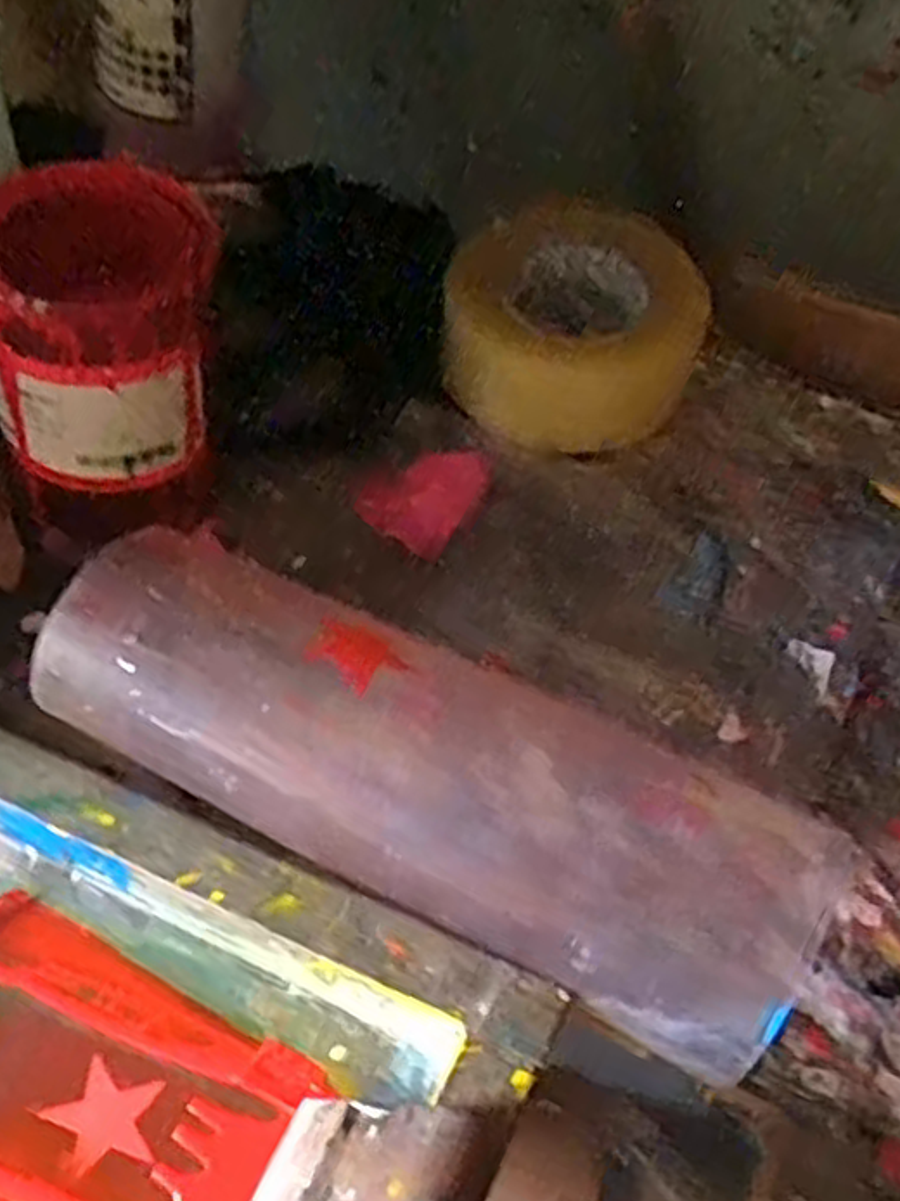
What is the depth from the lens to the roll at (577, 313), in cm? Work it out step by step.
Edges: (441, 325), (712, 325)
Physical span across the line of sight ≈ 15.0 cm
Span in pixels = 712 - 441 = 271 px
Focal length ≈ 1150 px
Distance = focal length × physical span / span in pixels = 1150 × 15.0 / 271 = 63.7 cm
